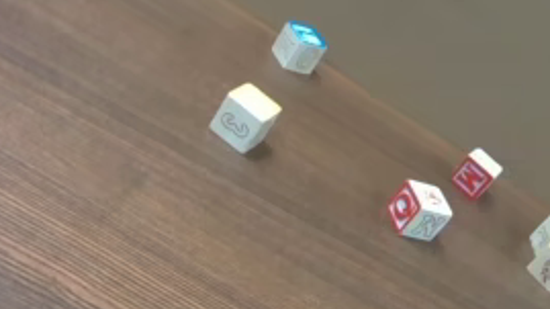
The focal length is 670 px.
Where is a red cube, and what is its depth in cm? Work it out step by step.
Pixel: (418, 209)
Opposite edges: (391, 202), (449, 221)
Size in pixels = √((449 − 391)² + (221 − 202)²) = 61 px
Physical size ≈ 4.3 cm
Depth = focal length × physical size ÷ size in pixels = 670 × 4.3 ÷ 61 = 47.2 cm
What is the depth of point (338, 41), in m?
0.62
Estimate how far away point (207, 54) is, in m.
0.51
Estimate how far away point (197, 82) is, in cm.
46.9
